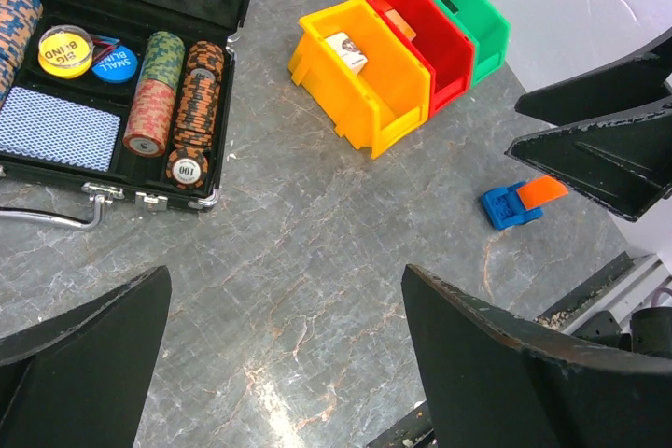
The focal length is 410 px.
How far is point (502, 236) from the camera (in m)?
0.563
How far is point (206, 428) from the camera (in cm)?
34.7
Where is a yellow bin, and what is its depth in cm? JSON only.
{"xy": [373, 103], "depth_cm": 45.7}
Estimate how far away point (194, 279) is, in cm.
39.1
